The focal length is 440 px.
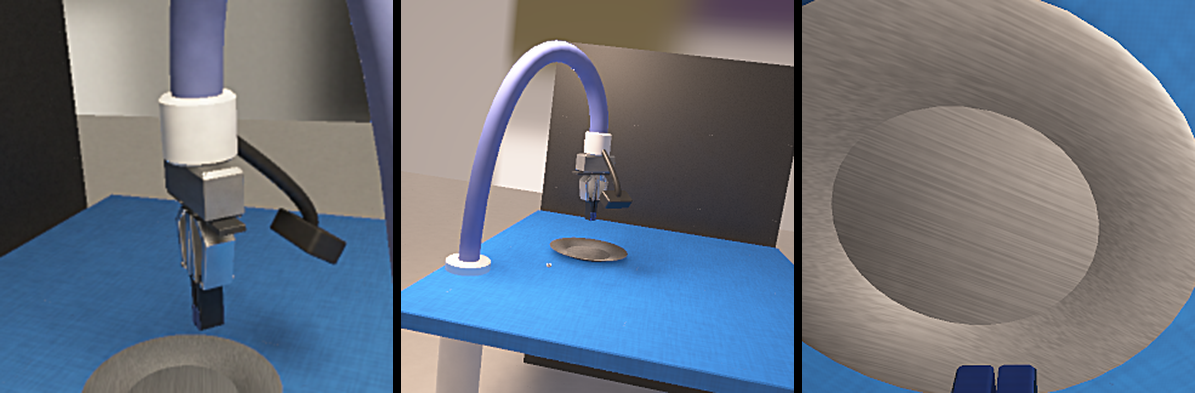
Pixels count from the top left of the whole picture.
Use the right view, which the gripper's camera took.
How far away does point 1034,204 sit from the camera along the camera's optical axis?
0.179m

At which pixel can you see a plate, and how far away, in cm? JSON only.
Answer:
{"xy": [954, 185], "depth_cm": 17.9}

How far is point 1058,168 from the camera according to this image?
0.555 feet

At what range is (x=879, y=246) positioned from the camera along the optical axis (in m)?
0.200

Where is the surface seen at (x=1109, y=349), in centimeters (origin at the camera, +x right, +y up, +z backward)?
(5.4, -7.3, -20.5)

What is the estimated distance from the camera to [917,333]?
0.728ft

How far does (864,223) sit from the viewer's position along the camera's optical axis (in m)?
0.194

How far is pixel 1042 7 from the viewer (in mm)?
129

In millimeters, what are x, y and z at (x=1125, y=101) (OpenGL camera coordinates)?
(42, 32, -142)

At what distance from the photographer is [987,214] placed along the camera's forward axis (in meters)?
0.184

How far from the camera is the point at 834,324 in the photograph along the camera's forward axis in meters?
0.217

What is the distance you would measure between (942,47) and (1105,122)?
2.34 inches
